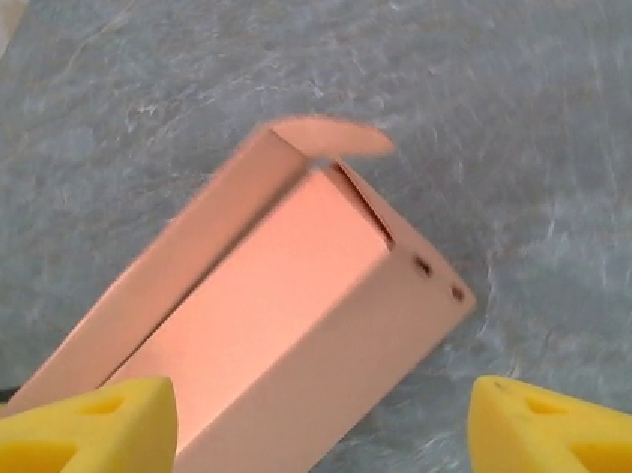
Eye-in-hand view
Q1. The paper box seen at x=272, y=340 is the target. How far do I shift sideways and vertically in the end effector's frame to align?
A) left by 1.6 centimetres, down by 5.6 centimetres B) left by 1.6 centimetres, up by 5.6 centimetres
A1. A) left by 1.6 centimetres, down by 5.6 centimetres

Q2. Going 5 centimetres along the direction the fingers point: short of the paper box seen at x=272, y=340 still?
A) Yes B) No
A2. A) Yes

